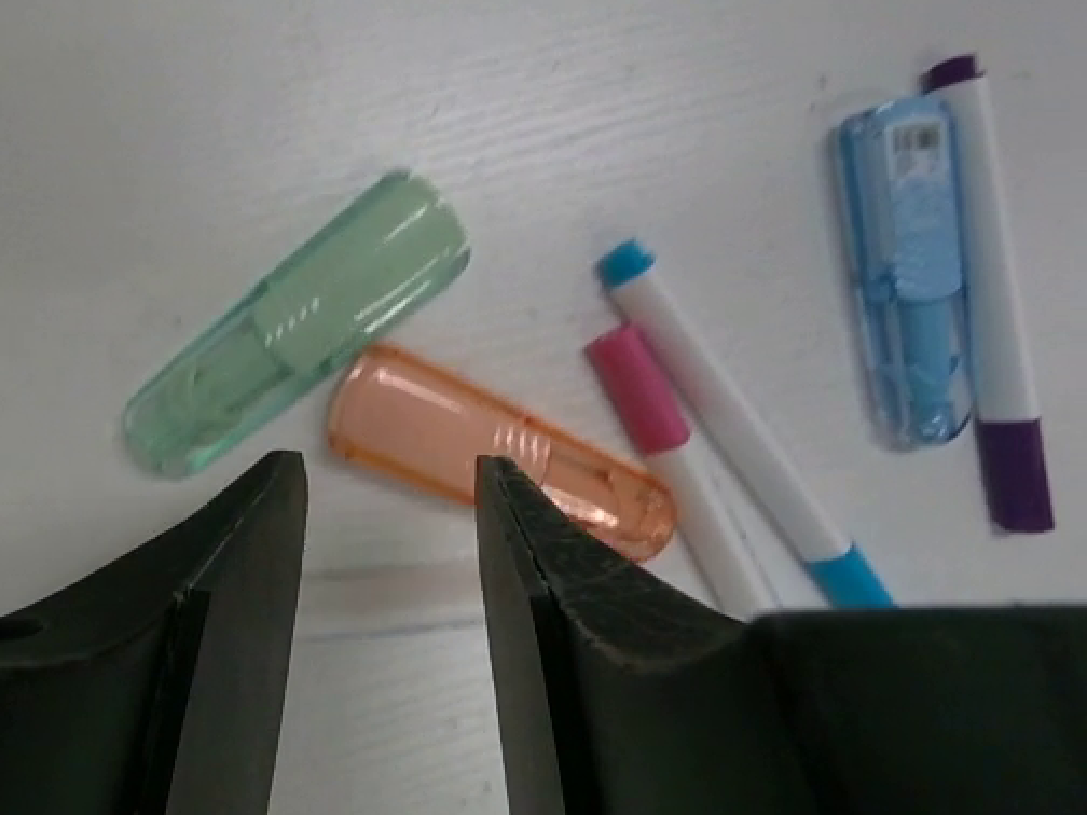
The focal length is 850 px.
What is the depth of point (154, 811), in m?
0.069
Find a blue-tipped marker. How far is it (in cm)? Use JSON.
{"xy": [734, 427], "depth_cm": 20.5}
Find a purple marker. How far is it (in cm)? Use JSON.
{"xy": [991, 292], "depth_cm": 21.2}
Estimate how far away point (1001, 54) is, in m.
0.218
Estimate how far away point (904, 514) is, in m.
0.219
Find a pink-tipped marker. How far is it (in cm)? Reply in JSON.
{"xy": [665, 427], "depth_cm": 19.9}
